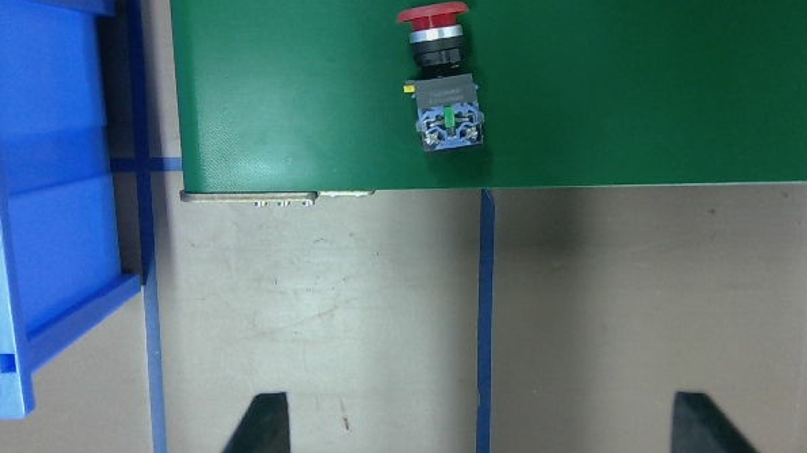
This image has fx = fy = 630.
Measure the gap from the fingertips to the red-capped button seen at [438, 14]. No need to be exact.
The fingertips are 0.24 metres from the red-capped button seen at [438, 14].
